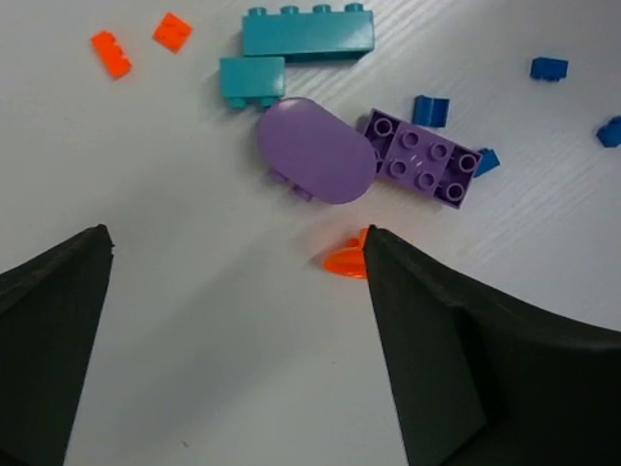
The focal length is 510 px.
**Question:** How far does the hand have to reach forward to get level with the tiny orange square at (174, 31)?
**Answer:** 0.15 m

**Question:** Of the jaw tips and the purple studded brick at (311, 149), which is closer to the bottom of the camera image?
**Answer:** the jaw tips

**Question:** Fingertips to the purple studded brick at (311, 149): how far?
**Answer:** 0.11 m

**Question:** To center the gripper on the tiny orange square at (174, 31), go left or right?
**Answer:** left

